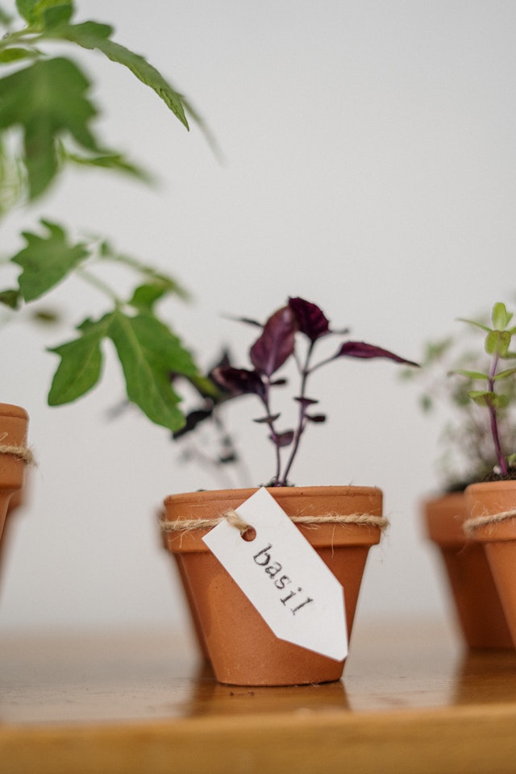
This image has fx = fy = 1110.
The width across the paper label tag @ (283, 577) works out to 2.8cm.
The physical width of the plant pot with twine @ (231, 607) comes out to 7.8cm.
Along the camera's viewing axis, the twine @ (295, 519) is 39.3cm out.
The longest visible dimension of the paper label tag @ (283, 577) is 6.5cm.
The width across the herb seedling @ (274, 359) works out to 7.1cm.
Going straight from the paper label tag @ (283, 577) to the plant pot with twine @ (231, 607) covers 2.6cm.
